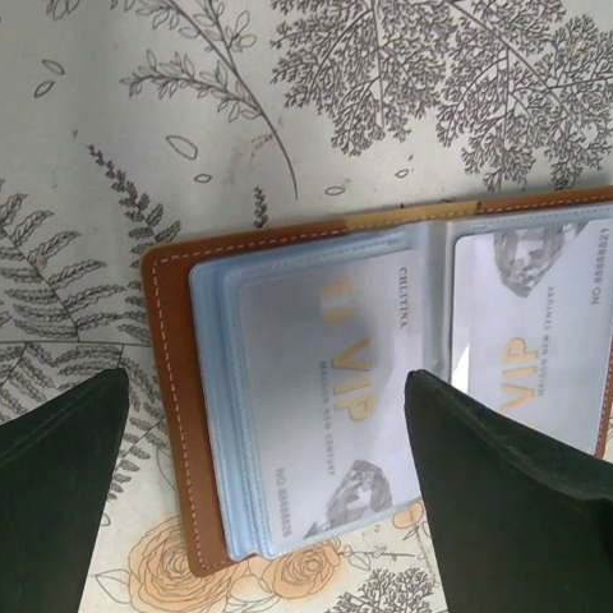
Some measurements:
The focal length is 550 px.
Estimate depth: the card holder seen at 175,307. Roughly is fine. Answer in a sentence. Answer: That's 140 millimetres.
Would the gripper have to move left or right to meet the card holder seen at 175,307? Tell me briefly. Answer: Left, no doubt.
